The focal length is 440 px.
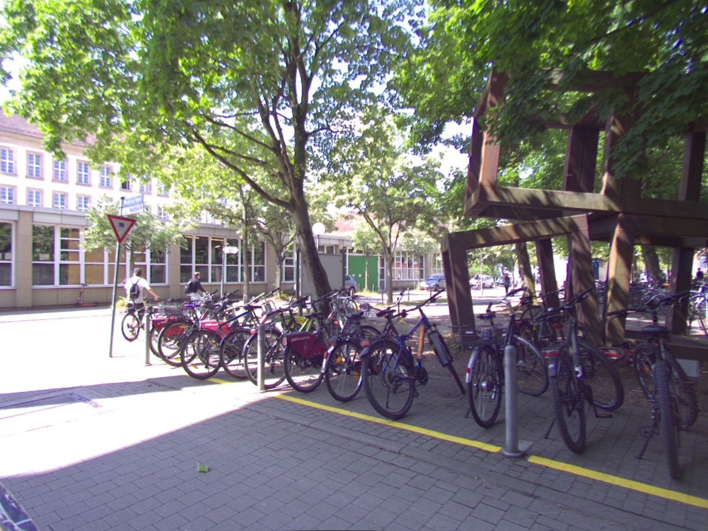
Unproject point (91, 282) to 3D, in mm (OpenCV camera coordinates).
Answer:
(-14055, 887, 23121)

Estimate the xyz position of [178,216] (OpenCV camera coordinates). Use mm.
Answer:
(-5925, -1621, 14640)

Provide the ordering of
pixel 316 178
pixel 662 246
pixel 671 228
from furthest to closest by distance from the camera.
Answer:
pixel 316 178 > pixel 662 246 > pixel 671 228

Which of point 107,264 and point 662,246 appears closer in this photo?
point 662,246

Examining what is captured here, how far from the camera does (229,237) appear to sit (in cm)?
2924

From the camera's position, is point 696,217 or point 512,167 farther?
point 512,167

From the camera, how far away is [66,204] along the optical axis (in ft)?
184

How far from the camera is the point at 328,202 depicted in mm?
23817

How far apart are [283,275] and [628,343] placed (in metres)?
28.1

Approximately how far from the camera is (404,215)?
25350 millimetres

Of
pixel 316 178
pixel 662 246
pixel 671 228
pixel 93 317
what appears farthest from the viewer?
pixel 93 317

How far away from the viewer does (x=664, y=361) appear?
613cm

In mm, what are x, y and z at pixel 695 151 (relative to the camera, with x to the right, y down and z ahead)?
(6610, -2136, 8820)

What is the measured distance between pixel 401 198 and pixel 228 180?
9.99 metres

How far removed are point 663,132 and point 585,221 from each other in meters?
3.27

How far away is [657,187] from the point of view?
23.2m

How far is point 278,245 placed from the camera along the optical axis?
93.4 feet

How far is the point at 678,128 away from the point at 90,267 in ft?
83.7

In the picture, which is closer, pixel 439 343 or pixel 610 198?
pixel 610 198

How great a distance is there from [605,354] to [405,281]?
134ft

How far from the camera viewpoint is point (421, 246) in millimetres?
42511

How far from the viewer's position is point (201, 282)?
29.6m

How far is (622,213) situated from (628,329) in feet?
5.83
